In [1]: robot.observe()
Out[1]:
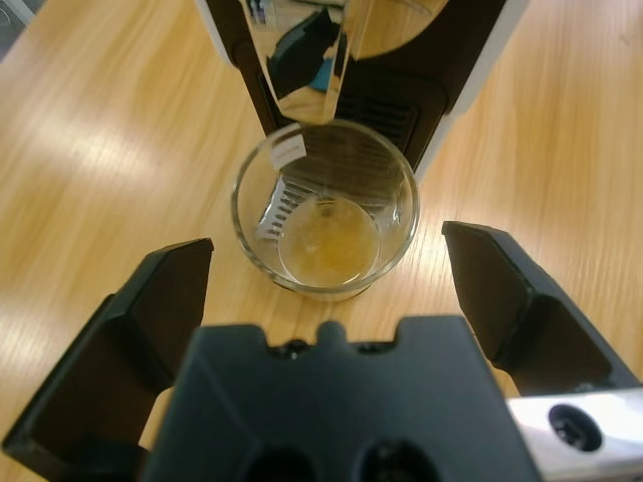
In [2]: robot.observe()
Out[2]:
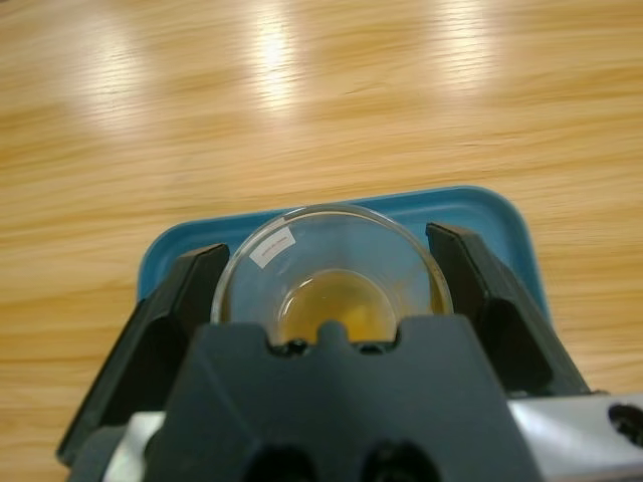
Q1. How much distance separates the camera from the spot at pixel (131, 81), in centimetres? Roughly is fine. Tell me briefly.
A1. The depth of the spot at pixel (131, 81) is 24 centimeters.

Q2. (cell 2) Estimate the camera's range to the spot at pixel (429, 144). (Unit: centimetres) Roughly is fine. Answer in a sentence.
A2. The distance from the camera to the spot at pixel (429, 144) is 20 centimeters.

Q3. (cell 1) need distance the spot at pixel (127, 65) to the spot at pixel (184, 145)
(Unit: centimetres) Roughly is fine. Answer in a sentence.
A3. The actual distance between the spot at pixel (127, 65) and the spot at pixel (184, 145) is close to 11 centimeters.

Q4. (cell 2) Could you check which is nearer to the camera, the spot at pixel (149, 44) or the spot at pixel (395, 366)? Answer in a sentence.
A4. For the spot at pixel (149, 44) versus the spot at pixel (395, 366), closer to the camera is the spot at pixel (395, 366).

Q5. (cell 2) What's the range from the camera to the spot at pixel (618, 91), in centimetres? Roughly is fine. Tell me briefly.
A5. The depth of the spot at pixel (618, 91) is 20 centimeters.

